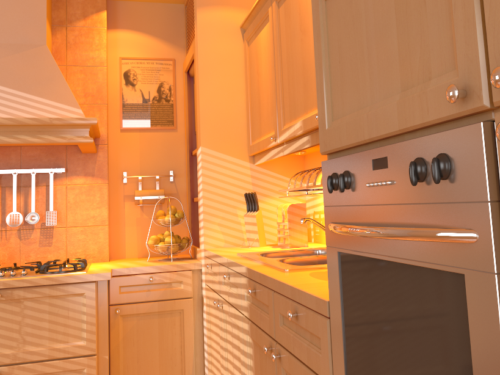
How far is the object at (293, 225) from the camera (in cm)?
281.5
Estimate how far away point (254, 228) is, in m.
2.882
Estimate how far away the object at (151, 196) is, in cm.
349.4
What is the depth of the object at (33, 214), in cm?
320.9
